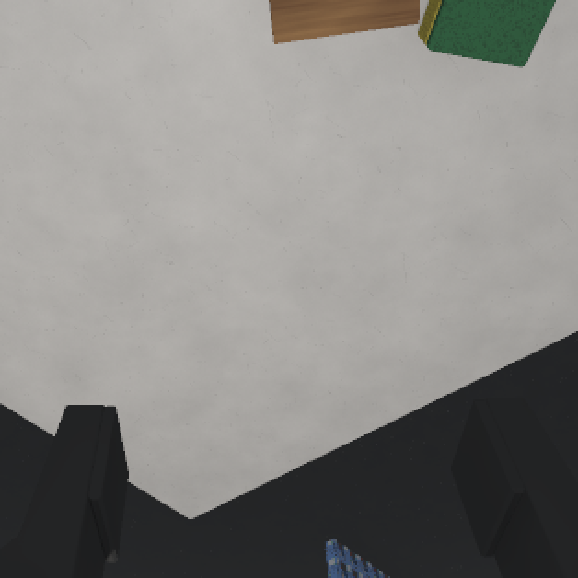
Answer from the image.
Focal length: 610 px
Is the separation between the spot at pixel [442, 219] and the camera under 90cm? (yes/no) Yes
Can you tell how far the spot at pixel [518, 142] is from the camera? Depth: 44cm.
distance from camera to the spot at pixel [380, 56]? 39cm from the camera.
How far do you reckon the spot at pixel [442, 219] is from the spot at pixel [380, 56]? Roughly 14cm.
